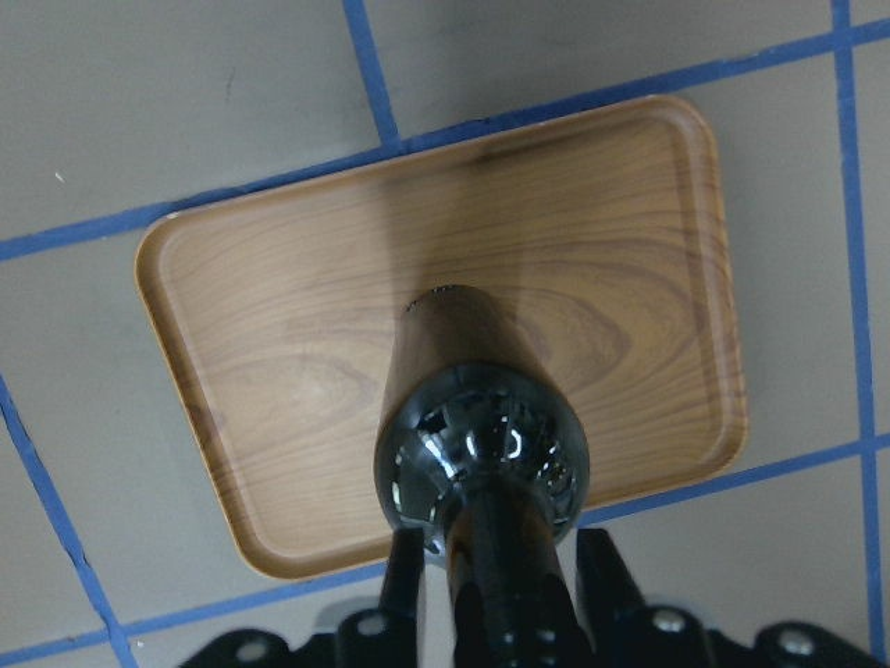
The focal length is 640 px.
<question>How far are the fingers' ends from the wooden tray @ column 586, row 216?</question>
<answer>Around 0.234 metres, I'd say.</answer>
